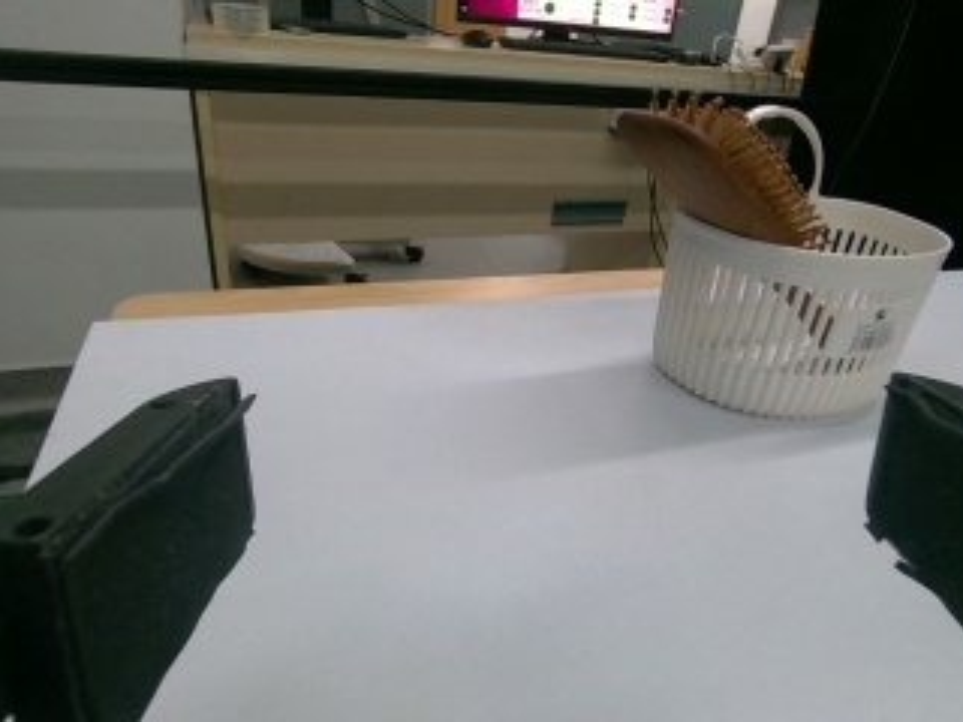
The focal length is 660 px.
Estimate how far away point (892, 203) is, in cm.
147.8
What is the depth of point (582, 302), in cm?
50.3
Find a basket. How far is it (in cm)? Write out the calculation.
Location: (783, 320)
Endpoints: (662, 284), (908, 325)
Apparent size = √((908 − 662)² + (325 − 284)²) = 249 px
True size ≈ 13.3 cm
Distance from the camera = focal length × true size ÷ apparent size = 660 × 13.3 ÷ 249 = 35.3 cm
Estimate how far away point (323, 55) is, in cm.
124.7
